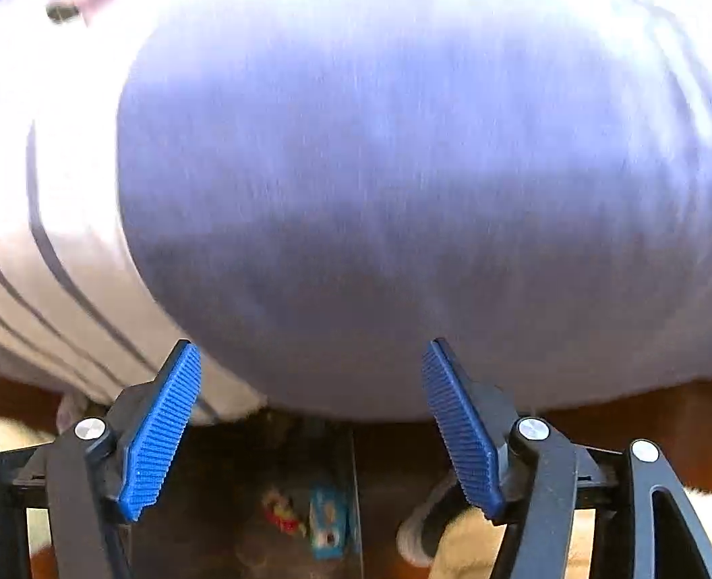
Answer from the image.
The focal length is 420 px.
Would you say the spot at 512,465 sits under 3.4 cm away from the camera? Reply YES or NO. NO
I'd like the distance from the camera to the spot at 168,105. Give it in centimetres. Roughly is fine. 13 cm
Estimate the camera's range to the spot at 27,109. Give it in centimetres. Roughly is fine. 13 cm
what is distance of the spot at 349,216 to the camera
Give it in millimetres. 132 mm
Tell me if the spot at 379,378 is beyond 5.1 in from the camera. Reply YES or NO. YES
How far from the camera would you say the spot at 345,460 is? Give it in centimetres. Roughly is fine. 50 cm
